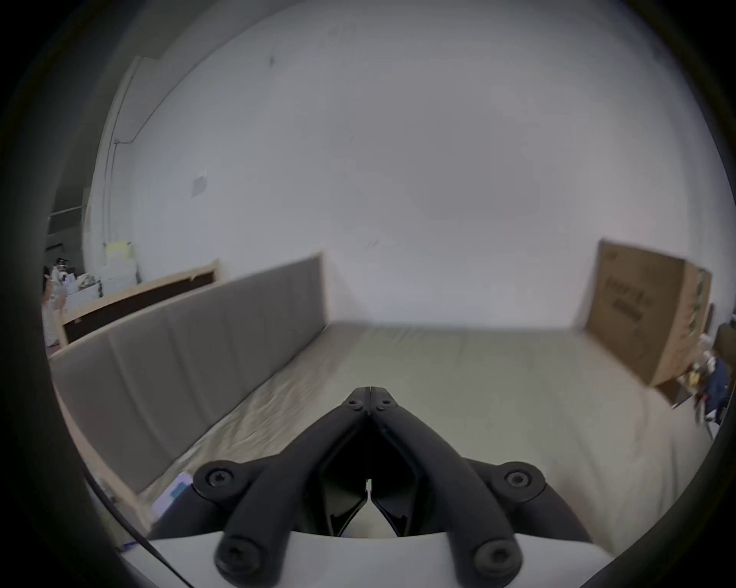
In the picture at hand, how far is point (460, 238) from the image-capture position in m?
0.908

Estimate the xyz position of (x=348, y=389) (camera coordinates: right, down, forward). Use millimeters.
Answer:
(-60, 285, 617)

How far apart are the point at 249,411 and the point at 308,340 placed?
0.459 metres

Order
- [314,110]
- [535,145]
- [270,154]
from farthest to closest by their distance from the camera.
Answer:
[270,154]
[314,110]
[535,145]

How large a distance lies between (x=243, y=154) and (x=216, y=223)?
1.704 ft

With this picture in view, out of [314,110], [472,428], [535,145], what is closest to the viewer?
[472,428]

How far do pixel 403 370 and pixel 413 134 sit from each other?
1002 millimetres

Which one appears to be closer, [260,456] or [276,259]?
[260,456]

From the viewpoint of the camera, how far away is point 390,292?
106.7cm

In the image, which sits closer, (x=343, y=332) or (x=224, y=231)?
(x=343, y=332)

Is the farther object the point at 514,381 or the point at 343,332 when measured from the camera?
the point at 343,332

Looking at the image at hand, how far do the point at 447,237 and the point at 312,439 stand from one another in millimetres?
987

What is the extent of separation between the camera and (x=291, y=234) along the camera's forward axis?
1.110m

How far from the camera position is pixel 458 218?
88.4 cm

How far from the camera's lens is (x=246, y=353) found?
584 mm

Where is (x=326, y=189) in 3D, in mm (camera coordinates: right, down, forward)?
(-208, -526, 993)

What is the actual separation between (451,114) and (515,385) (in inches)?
44.66

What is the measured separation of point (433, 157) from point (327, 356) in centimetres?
96.6

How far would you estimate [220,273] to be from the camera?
134.2 centimetres

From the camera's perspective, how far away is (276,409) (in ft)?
1.699

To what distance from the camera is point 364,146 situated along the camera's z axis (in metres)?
0.883

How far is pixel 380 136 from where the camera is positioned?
2.785 ft

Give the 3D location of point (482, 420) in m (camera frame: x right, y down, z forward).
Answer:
(0.293, 0.323, 0.450)
